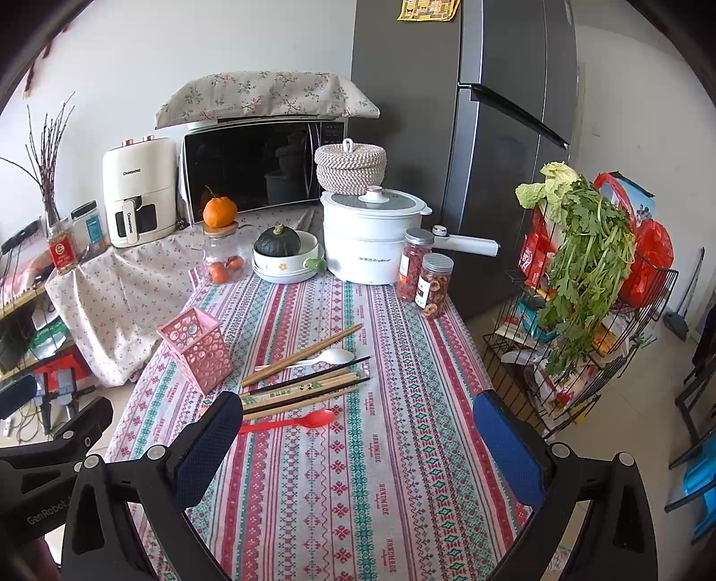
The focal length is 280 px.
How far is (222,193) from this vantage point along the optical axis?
59.4cm

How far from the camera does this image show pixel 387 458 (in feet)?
0.99

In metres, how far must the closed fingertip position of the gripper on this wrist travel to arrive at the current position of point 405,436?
0.24

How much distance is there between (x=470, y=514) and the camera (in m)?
0.23

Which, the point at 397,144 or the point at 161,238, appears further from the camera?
the point at 397,144

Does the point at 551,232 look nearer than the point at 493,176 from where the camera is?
Yes

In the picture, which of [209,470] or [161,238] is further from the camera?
[161,238]

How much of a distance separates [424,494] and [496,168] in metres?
0.79

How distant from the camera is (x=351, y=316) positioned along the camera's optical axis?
1.724 feet

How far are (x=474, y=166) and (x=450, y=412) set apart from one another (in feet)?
1.90

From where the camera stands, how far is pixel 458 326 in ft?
1.69

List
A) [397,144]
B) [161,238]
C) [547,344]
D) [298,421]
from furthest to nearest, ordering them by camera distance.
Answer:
1. [397,144]
2. [161,238]
3. [547,344]
4. [298,421]

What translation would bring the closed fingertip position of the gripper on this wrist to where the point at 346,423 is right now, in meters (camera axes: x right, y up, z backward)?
(-0.019, -0.107, -0.214)

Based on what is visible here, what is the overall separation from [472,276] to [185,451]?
90.2 centimetres

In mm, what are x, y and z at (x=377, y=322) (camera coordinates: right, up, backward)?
(32, -15, -516)

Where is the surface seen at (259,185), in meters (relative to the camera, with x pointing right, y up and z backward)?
(-0.268, 0.344, -0.644)

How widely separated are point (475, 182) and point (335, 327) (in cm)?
51.3

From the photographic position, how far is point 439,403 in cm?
37.1

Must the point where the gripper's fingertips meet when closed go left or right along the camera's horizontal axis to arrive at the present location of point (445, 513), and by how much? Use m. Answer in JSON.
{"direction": "right", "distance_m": 0.093}

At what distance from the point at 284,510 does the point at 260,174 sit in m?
0.72

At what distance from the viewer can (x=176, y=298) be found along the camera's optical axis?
699 mm

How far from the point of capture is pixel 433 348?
0.46 metres

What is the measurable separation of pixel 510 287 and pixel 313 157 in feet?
3.19

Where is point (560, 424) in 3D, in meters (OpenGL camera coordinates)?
(0.422, -0.232, -0.431)

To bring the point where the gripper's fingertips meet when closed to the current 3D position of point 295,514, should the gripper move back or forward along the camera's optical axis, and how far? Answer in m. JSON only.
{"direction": "forward", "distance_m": 0.107}

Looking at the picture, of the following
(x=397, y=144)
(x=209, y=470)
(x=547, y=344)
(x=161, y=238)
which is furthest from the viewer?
(x=397, y=144)

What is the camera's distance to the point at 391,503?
251 mm
